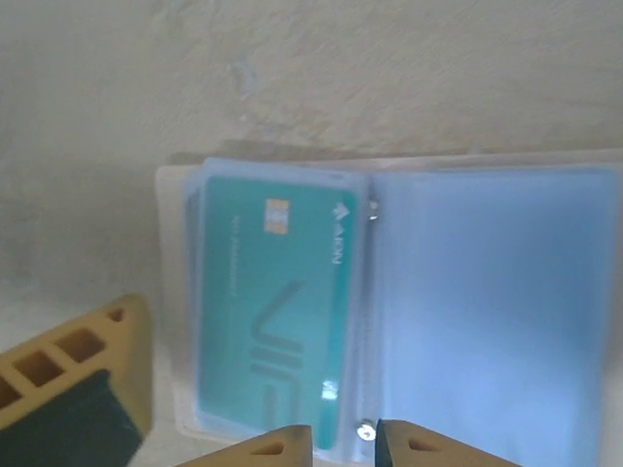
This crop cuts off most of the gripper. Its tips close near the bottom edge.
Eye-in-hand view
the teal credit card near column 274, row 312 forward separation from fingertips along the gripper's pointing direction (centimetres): 6.8
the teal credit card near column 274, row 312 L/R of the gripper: left
